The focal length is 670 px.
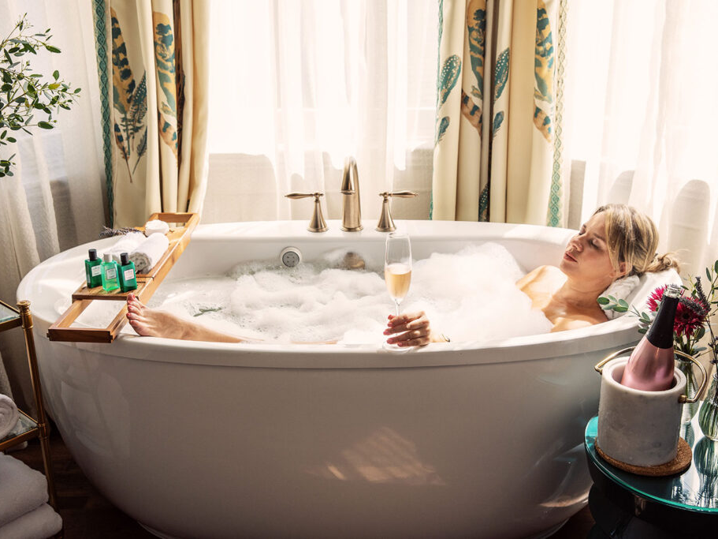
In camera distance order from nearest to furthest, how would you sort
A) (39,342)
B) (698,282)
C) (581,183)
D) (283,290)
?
(698,282), (39,342), (283,290), (581,183)

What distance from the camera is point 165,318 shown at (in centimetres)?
165

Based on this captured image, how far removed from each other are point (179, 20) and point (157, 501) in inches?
60.8

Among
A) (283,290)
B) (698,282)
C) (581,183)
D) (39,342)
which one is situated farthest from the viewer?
(581,183)

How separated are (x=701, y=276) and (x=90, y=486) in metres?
1.90

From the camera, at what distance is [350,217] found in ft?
7.30

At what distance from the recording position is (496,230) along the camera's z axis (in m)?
2.25

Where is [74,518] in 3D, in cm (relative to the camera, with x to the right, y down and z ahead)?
(-76, 67, 180)

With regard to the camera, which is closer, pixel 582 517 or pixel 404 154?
pixel 582 517

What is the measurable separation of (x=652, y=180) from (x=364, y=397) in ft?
4.20

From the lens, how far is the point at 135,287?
161cm

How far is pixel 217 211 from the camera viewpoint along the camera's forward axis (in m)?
2.55

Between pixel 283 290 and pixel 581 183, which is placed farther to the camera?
pixel 581 183

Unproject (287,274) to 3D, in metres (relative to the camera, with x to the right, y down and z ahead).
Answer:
(-0.24, 0.02, 2.21)

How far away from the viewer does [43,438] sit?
1572mm

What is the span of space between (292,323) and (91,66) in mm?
1150

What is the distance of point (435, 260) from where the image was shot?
218cm

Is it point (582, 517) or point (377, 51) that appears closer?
point (582, 517)

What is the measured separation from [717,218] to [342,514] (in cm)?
135

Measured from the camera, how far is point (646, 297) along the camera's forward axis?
1.68 meters

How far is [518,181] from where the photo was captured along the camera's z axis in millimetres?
2537

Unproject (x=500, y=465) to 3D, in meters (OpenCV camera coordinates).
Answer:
(0.31, 0.43, 1.50)

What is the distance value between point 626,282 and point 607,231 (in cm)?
14
